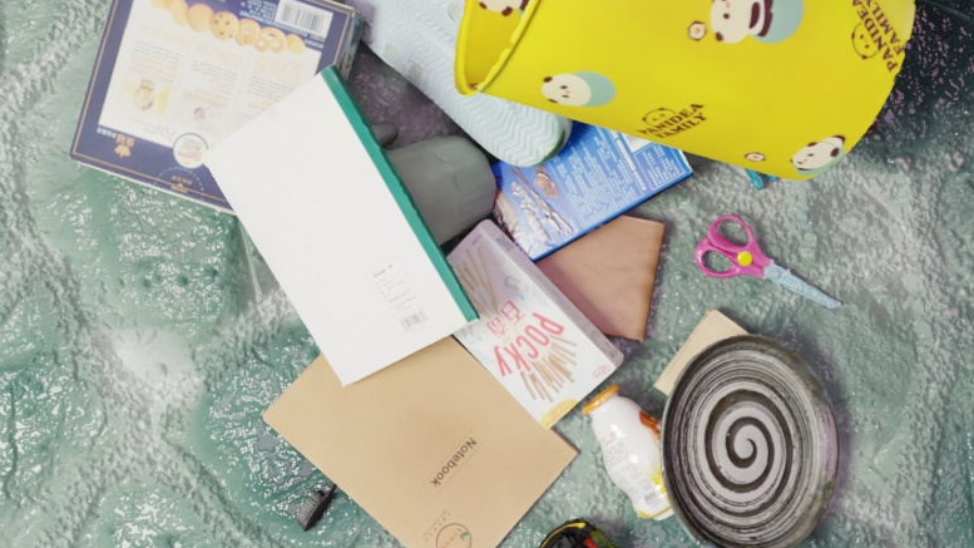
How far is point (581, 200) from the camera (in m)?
0.907
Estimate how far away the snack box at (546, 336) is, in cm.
91.6
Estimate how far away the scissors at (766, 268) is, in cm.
96.6
